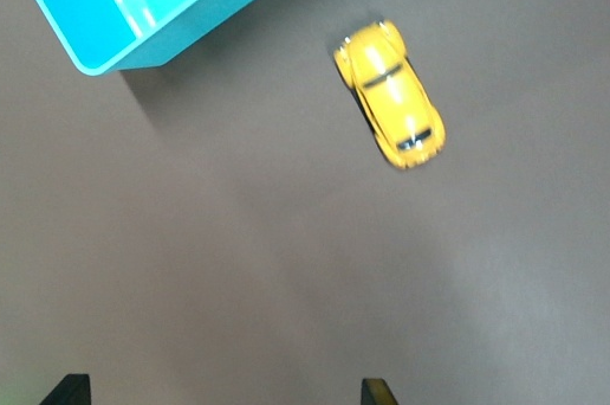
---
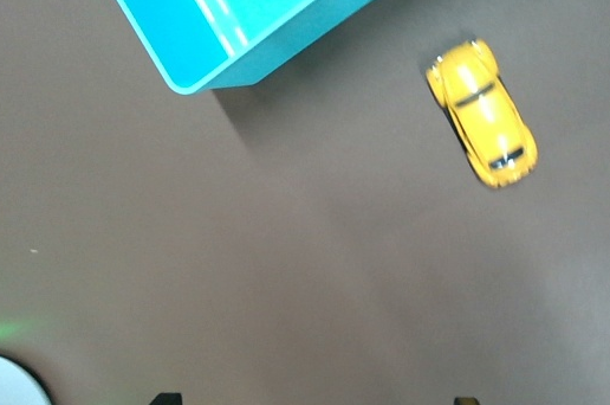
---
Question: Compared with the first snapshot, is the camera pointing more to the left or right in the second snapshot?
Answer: left

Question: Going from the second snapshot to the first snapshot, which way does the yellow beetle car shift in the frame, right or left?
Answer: left

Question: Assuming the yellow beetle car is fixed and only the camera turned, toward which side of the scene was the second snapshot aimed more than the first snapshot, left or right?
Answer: left

